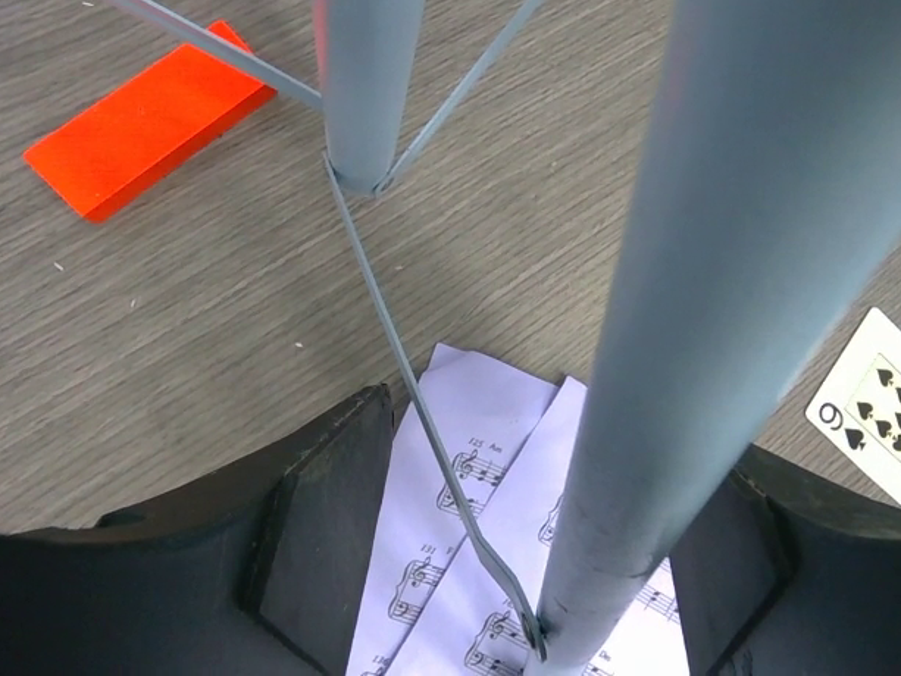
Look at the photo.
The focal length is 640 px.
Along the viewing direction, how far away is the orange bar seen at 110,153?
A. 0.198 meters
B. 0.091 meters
A
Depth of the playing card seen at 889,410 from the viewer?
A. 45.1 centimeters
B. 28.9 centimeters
B
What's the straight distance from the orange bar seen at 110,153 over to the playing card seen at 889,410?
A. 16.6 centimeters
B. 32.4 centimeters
B
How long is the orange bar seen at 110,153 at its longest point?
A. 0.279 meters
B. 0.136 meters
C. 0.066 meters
C
